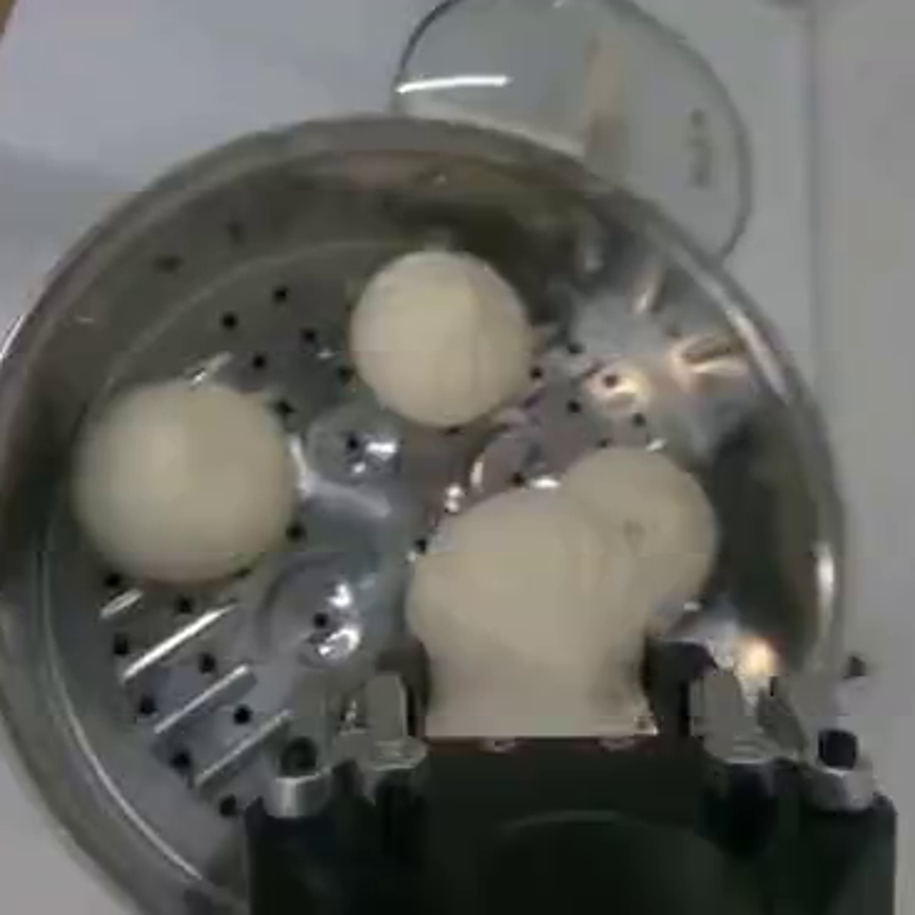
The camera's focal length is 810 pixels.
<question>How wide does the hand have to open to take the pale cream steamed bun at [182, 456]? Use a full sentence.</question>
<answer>The pale cream steamed bun at [182, 456] measures 0.078 metres across.</answer>
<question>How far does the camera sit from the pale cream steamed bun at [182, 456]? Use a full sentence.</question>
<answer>From the lens, the pale cream steamed bun at [182, 456] is about 0.270 metres away.</answer>
